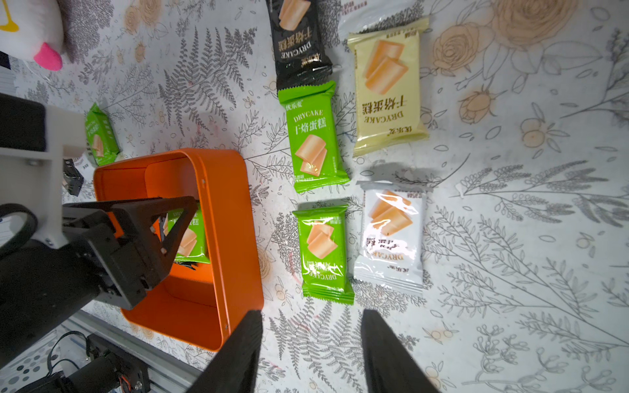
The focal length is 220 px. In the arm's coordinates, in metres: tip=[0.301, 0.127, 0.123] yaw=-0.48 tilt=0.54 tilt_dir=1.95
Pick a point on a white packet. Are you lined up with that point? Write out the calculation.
White packet: pixel (392, 234)
Going straight down, the gripper lands at: (360, 249)
Gap right in the image ≈ 0.023 m
Gap up in the image ≈ 0.016 m
Image right, in the arm's axes = (cos(yaw), sin(yaw)) = (cos(-0.48), sin(-0.48)) = (0.887, -0.462)
Image up, in the arm's axes = (-sin(yaw), cos(yaw)) = (0.462, 0.887)
Move = gap right · image right + gap up · image up = 0.023 · (0.887, -0.462) + 0.016 · (0.462, 0.887) = (0.028, 0.004) m
New position = tip + move = (0.301, 0.127) + (0.028, 0.004) = (0.329, 0.131) m
Length of the move = √(0.028² + 0.004²) = 0.028 m
Lined up (within 0.02 m)? 0.028 ≥ 0.02, so no
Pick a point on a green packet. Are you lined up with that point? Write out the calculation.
Green packet: pixel (323, 251)
Going straight down, the gripper lands at: (360, 249)
Gap right in the image ≈ -0.032 m
Gap up in the image ≈ -0.005 m
Image right, in the arm's axes = (cos(yaw), sin(yaw)) = (cos(-0.48), sin(-0.48)) = (0.887, -0.462)
Image up, in the arm's axes = (-sin(yaw), cos(yaw)) = (0.462, 0.887)
Move = gap right · image right + gap up · image up = -0.032 · (0.887, -0.462) + (-0.005) · (0.462, 0.887) = (-0.031, 0.010) m
New position = tip + move = (0.301, 0.127) + (-0.031, 0.010) = (0.270, 0.137) m
Length of the move = √((-0.031)² + 0.010²) = 0.033 m
Lined up (within 0.02 m)? 0.033 ≥ 0.02, so no
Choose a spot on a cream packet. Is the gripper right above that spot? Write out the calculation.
Cream packet: pixel (387, 89)
Going straight down, the gripper lands at: (360, 249)
Gap right in the image ≈ 0.016 m
Gap up in the image ≈ 0.113 m
Image right, in the arm's axes = (cos(yaw), sin(yaw)) = (cos(-0.48), sin(-0.48)) = (0.887, -0.462)
Image up, in the arm's axes = (-sin(yaw), cos(yaw)) = (0.462, 0.887)
Move = gap right · image right + gap up · image up = 0.016 · (0.887, -0.462) + 0.113 · (0.462, 0.887) = (0.066, 0.093) m
New position = tip + move = (0.301, 0.127) + (0.066, 0.093) = (0.367, 0.220) m
Length of the move = √(0.066² + 0.093²) = 0.114 m
Lined up (within 0.02 m)? 0.114 ≥ 0.02, so no
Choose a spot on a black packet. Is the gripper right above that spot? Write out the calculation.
Black packet: pixel (298, 36)
Going straight down, the gripper lands at: (360, 249)
Gap right in the image ≈ -0.052 m
Gap up in the image ≈ 0.158 m
Image right, in the arm's axes = (cos(yaw), sin(yaw)) = (cos(-0.48), sin(-0.48)) = (0.887, -0.462)
Image up, in the arm's axes = (-sin(yaw), cos(yaw)) = (0.462, 0.887)
Move = gap right · image right + gap up · image up = -0.052 · (0.887, -0.462) + 0.158 · (0.462, 0.887) = (0.027, 0.164) m
New position = tip + move = (0.301, 0.127) + (0.027, 0.164) = (0.328, 0.291) m
Length of the move = √(0.027² + 0.164²) = 0.166 m
Lined up (within 0.02 m)? 0.166 ≥ 0.02, so no
